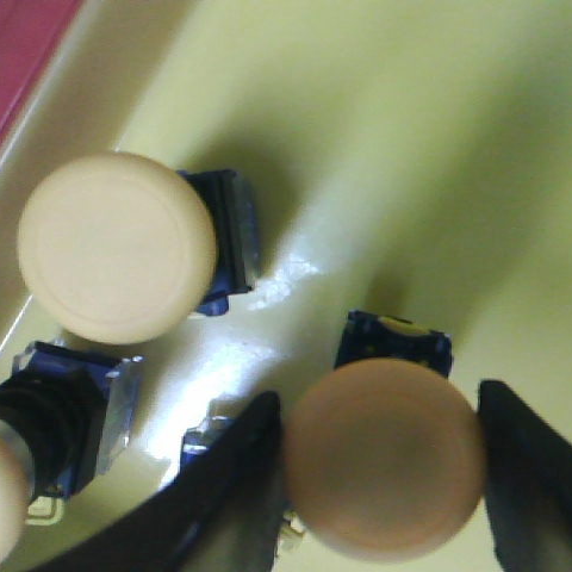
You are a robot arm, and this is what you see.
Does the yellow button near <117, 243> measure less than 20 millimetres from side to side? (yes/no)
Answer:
no
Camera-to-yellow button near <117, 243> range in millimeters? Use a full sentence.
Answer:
The camera is separated from the yellow button near <117, 243> by 118 millimetres.
